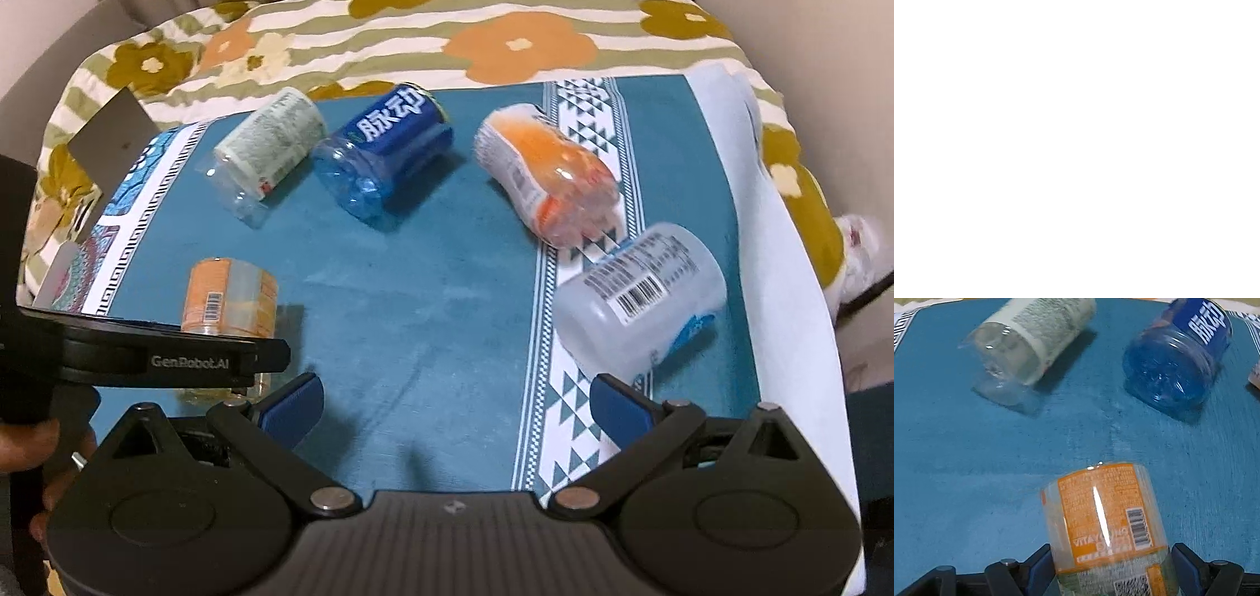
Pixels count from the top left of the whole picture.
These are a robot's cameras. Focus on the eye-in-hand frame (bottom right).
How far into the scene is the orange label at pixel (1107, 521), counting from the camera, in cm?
about 11.5 cm
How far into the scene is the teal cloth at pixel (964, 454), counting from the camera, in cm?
about 20.4 cm
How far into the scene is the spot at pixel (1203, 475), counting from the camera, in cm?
about 19.5 cm
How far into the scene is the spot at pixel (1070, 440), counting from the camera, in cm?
about 20.8 cm
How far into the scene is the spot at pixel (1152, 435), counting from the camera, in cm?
about 21.0 cm
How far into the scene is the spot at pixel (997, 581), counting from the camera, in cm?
about 8.8 cm
